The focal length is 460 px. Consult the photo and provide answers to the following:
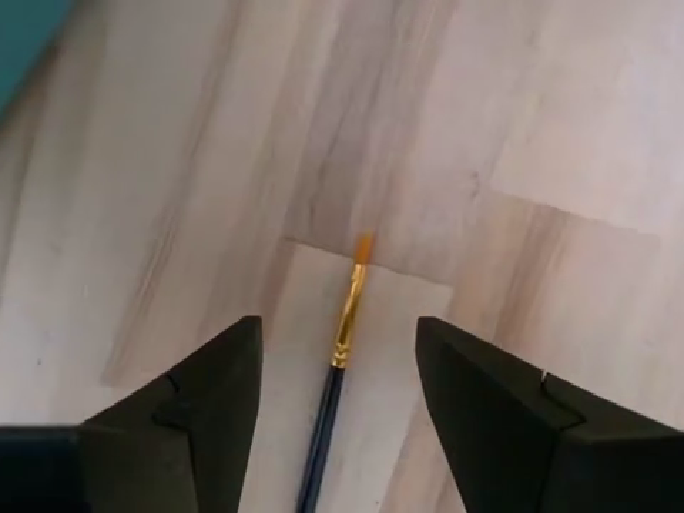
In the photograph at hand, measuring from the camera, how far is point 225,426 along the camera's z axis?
73 millimetres

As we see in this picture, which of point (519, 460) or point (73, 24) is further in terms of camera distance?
point (73, 24)

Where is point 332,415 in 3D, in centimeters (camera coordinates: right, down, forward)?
(-0.3, 4.1, 11.8)

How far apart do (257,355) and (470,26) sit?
0.295 ft

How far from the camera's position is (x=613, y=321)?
12.0 centimetres

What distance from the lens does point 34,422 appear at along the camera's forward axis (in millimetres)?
117

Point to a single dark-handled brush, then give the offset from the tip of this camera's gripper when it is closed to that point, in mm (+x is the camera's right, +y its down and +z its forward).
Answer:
(337, 374), offset (-1, 10, 7)

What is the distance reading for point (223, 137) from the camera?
10.9 centimetres

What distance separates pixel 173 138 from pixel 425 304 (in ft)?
0.242

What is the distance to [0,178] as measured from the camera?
10.7cm

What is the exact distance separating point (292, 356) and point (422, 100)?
70mm

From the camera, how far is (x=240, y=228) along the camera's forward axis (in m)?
0.112

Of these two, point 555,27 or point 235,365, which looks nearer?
point 235,365

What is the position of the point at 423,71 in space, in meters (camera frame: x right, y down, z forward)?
(0.019, -0.043, 0.111)

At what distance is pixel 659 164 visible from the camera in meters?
0.117

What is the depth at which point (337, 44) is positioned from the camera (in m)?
0.109

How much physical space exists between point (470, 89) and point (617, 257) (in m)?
0.055
